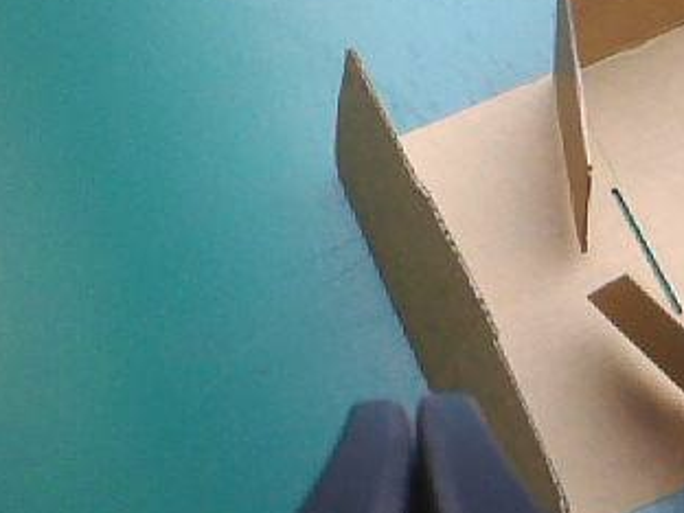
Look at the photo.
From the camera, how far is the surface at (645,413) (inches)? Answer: 16.8 inches
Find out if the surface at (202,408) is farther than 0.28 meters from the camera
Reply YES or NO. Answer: YES
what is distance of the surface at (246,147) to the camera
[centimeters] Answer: 48.8 centimeters
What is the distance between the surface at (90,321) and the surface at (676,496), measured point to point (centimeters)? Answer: 25.1 centimeters
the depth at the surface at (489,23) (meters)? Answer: 0.489 meters
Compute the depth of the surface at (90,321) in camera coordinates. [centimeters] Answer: 47.5 centimeters
